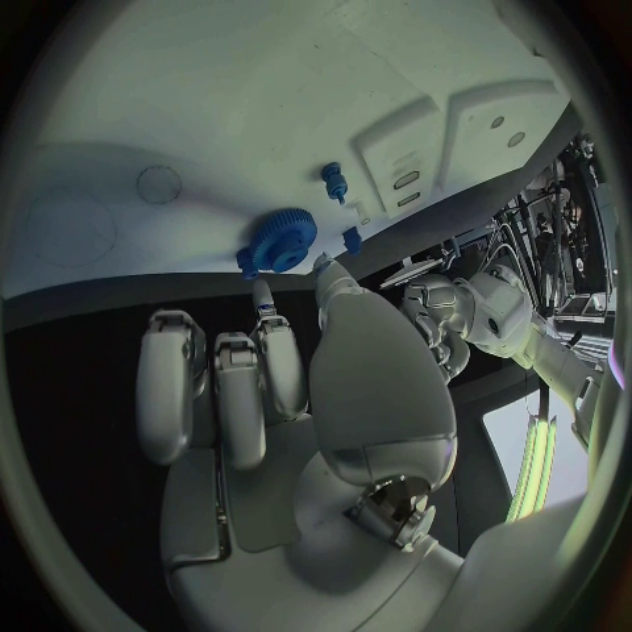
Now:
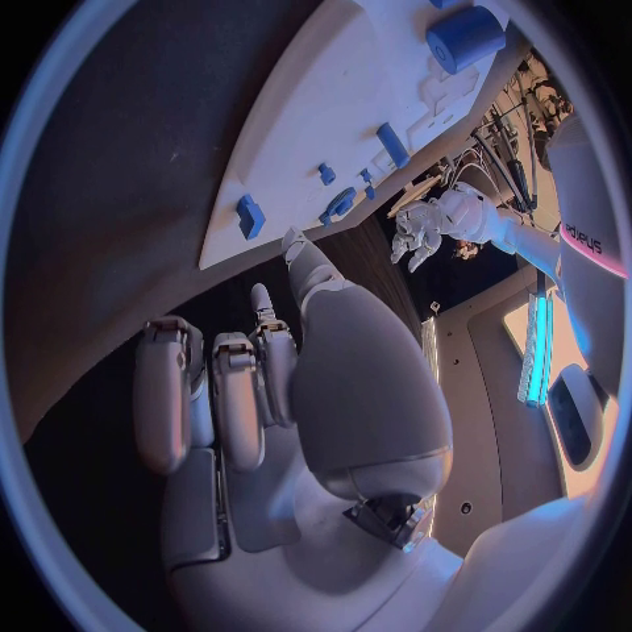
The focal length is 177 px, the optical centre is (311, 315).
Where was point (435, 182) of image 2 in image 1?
[434, 265]
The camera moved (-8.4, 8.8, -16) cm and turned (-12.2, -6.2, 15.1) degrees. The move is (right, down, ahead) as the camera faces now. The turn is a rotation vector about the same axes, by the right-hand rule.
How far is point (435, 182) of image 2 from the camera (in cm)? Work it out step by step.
In image 1: (434, 265)
Lens distortion: too large to triangulate
Depth by eye ~ 115.4 cm
